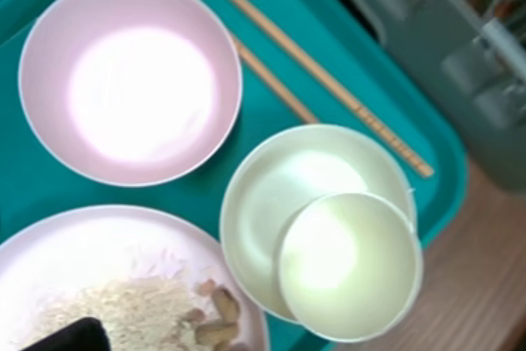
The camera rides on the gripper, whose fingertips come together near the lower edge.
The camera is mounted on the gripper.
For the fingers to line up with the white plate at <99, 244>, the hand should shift 134 millimeters left.
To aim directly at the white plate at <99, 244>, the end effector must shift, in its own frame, down.
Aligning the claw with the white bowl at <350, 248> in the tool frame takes 24 millimeters right and 106 millimeters down.
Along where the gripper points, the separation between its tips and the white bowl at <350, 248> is 189 millimeters.
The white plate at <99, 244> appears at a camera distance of 284 millimeters.
